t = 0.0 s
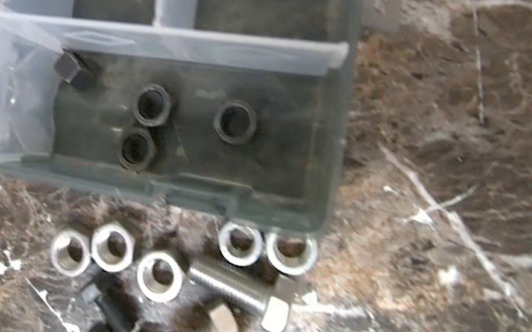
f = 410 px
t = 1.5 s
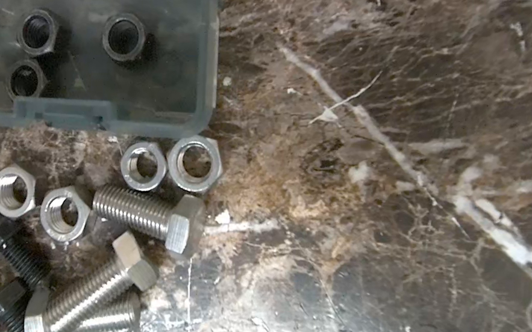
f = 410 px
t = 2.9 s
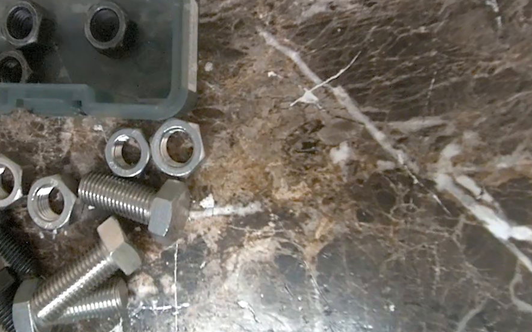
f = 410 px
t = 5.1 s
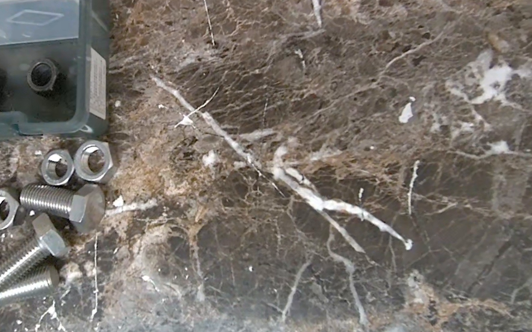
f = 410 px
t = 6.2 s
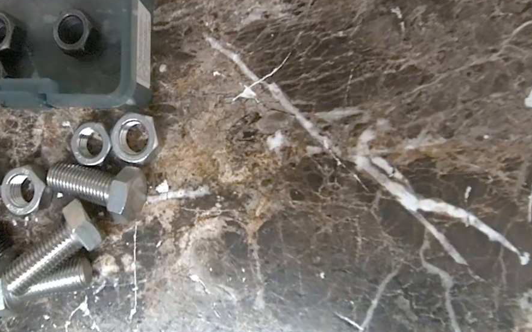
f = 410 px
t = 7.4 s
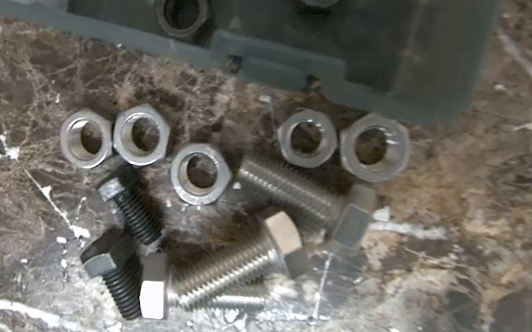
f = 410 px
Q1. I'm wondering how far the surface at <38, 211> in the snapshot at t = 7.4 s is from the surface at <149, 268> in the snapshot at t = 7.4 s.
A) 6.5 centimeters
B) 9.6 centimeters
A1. A)

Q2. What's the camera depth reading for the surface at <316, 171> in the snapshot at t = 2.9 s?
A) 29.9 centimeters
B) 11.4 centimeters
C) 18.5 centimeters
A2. C)

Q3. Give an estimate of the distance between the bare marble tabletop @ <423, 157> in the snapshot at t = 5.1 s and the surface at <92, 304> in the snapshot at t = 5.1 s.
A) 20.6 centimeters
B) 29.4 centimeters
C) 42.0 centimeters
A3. A)

